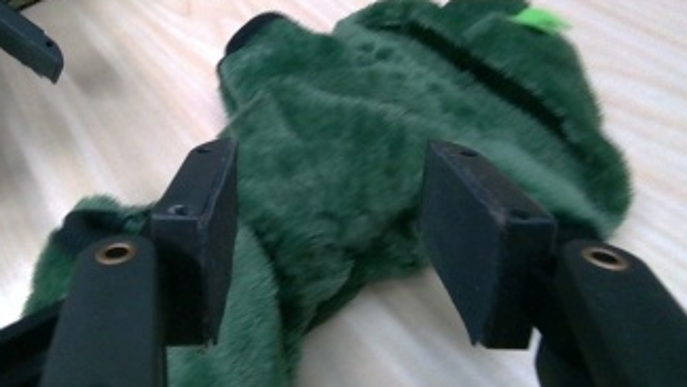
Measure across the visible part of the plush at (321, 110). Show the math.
Actual size ≈ 12.4 cm
Opposite edges: (275, 13), (401, 274)
Size in pixels = √((401 - 275)² + (274 - 13)²) = 290 px
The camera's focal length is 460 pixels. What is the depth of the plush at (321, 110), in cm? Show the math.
Depth = focal length · actual size / size in pixels = 460 · 12.4 / 290 = 19.7 cm
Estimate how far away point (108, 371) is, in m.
0.047
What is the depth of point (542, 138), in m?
0.177
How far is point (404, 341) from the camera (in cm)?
16.6
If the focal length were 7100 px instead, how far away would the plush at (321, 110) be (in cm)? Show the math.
Depth = focal length · actual size / size in pixels = 7100 · 12.4 / 290 = 303.6 cm
